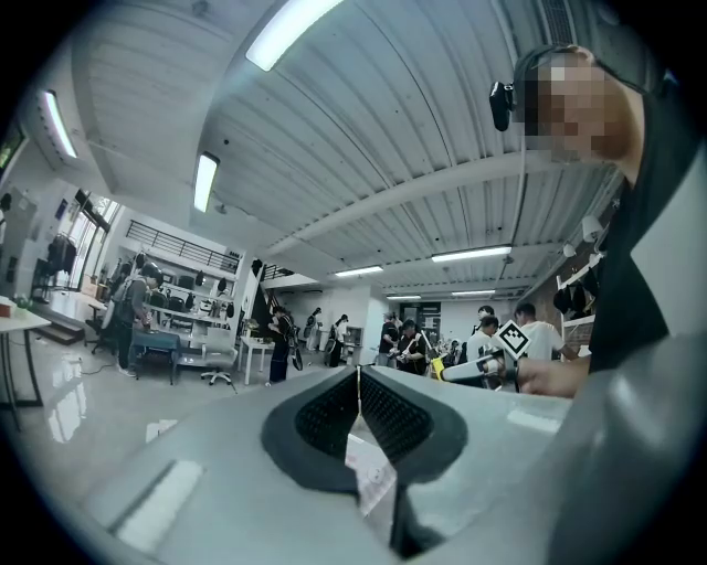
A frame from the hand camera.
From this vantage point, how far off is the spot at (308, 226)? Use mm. 2685
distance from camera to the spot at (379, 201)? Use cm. 186.3
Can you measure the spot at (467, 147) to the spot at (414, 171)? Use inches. 23.1
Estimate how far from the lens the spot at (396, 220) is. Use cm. 238.2
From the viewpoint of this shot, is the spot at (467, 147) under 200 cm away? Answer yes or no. Yes
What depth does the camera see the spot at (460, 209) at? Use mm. 1914
